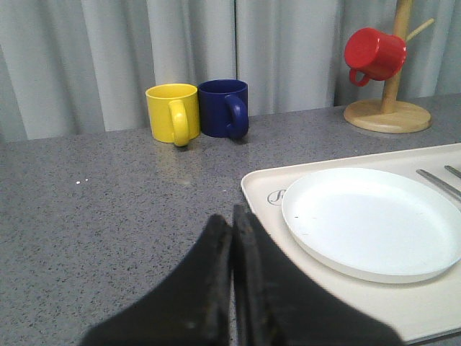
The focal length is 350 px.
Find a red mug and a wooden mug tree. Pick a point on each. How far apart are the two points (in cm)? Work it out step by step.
Red mug: pixel (375, 53), depth: about 53.9 cm
Wooden mug tree: pixel (390, 115), depth: about 64.7 cm
Gap in the image plane: about 10.7 cm
Depth gap = 64.7 - 53.9 = 10.8 cm
Straight-line distance = sqrt(gap in the image plane^2 + depth gap^2) = sqrt(10.7^2 + 10.8^2) = 15.2 cm
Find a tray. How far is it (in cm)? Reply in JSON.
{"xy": [423, 310], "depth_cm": 29.1}
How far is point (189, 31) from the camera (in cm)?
64.0
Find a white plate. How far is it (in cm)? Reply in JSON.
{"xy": [378, 226], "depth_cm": 38.6}
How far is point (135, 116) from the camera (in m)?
0.675
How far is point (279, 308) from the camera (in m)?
0.065
